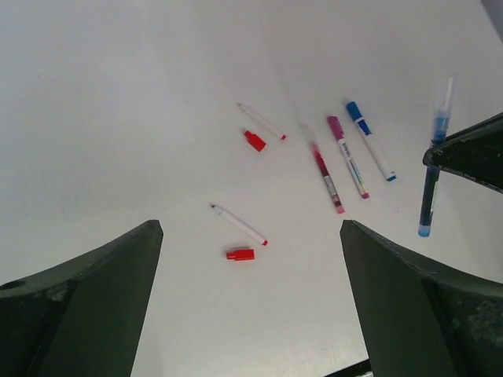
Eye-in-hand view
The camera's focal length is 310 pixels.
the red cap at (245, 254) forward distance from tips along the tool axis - 0.101 meters
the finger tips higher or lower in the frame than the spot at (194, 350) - higher
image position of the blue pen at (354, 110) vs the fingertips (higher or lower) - higher
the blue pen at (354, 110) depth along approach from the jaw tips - 0.336 meters
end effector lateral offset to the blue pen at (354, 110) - right 0.168 meters
